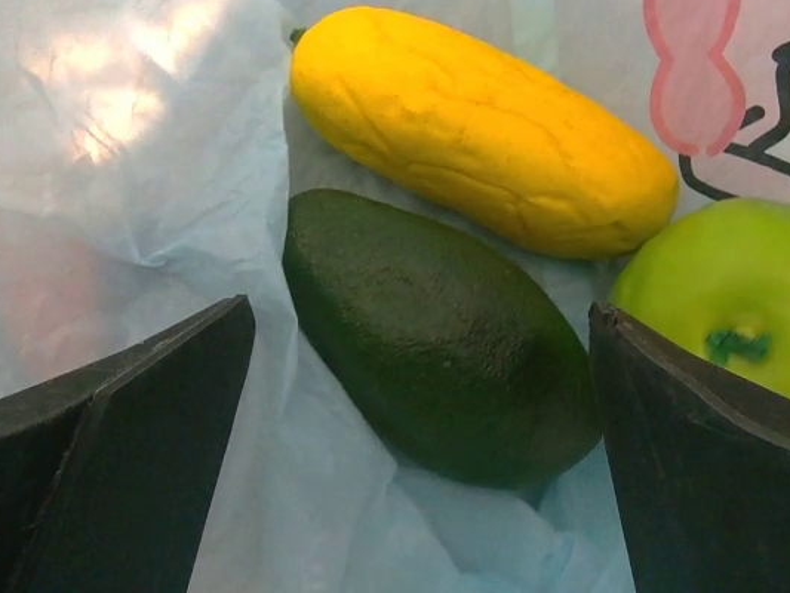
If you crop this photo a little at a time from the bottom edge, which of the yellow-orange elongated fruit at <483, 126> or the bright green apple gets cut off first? The bright green apple
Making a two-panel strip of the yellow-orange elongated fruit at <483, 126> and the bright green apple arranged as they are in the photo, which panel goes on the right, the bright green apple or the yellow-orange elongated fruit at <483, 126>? The bright green apple
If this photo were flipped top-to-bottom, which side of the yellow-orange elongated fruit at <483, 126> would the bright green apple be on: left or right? Right
